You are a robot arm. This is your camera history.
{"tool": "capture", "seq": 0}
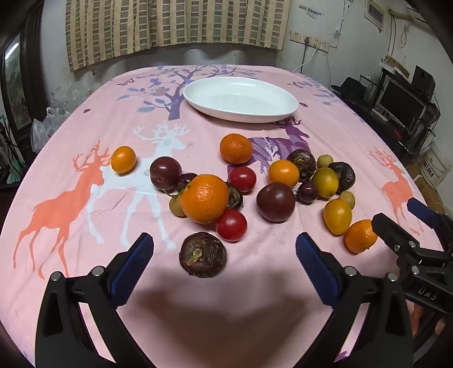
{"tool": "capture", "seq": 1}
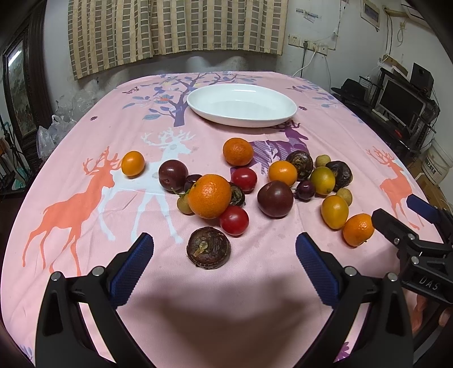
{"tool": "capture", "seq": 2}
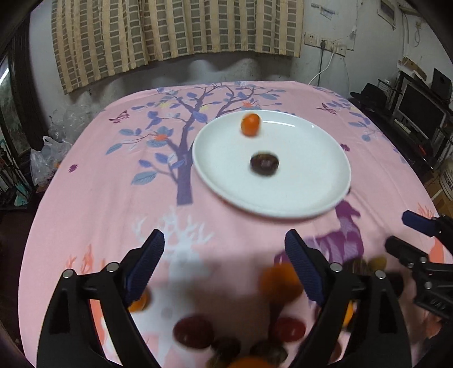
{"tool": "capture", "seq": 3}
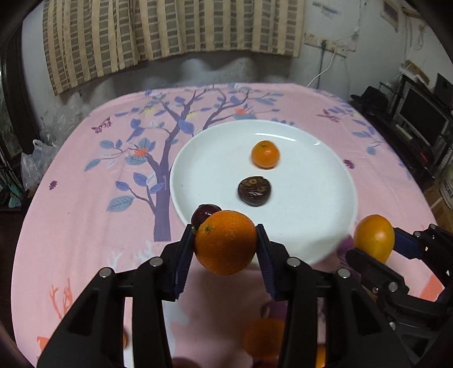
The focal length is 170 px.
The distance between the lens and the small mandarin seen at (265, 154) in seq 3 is 0.240 metres.
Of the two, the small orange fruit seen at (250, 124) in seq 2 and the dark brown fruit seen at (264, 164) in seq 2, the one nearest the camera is the dark brown fruit.
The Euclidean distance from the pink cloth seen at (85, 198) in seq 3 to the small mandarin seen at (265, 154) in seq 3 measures 0.294 metres.
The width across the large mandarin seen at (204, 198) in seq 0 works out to 0.038 metres.
